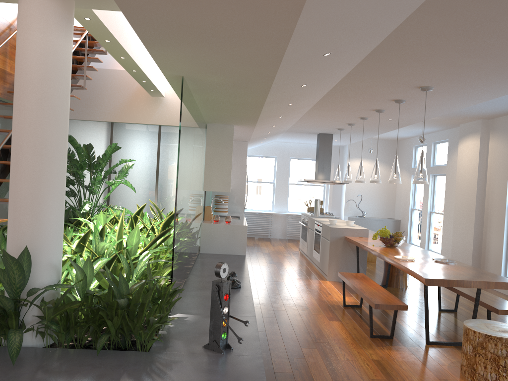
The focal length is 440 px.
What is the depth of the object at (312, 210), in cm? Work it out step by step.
Edges: (306, 209), (323, 211)
Real span ≈ 37.3 cm
Apparent span = √((323 − 306)² + (211 − 209)²) = 17 px
Distance from the camera = focal length × real span / apparent span = 440 × 37.3 / 17 = 965.4 cm
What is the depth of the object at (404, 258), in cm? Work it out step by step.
Edges: (394, 256), (414, 259)
Real span ≈ 22.7 cm
Apparent span = √((414 − 394)² + (259 − 256)²) = 20 px
Distance from the camera = focal length × real span / apparent span = 440 × 22.7 / 20 = 499.4 cm
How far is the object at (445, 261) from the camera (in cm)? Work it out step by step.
Edges: (433, 259), (455, 262)
Real span ≈ 24.6 cm
Apparent span = √((455 − 433)² + (262 − 259)²) = 22 px
Distance from the camera = focal length × real span / apparent span = 440 × 24.6 / 22 = 492.0 cm
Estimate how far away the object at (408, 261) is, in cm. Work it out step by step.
Edges: (400, 260), (415, 261)
Real span ≈ 15.9 cm
Apparent span = √((415 − 400)² + (261 − 260)²) = 15 px
Distance from the camera = focal length × real span / apparent span = 440 × 15.9 / 15 = 466.4 cm
